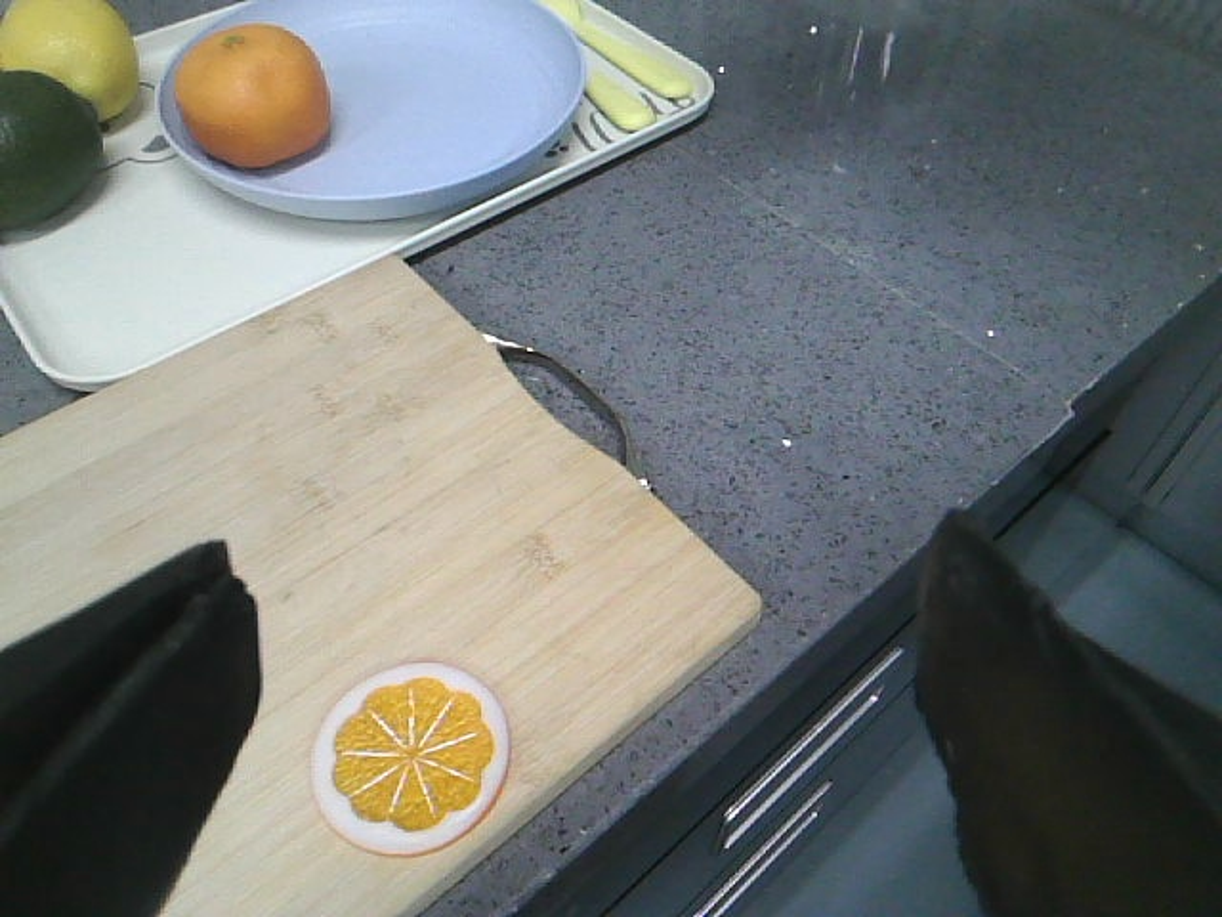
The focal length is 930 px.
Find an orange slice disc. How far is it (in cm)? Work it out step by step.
Pixel: (413, 746)
Edges: (314, 759), (508, 759)
Size in the image = 508 - 314 = 194 px
Real size ≈ 5.8 cm
Distance = focal length × real size / size in the image = 930 × 5.8 / 194 = 27.8 cm
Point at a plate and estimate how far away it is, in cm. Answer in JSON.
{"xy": [455, 94], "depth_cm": 55.0}
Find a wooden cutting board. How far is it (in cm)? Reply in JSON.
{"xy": [405, 511], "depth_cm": 34.3}
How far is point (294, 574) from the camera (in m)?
0.33
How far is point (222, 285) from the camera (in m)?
0.44
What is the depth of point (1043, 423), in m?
0.39
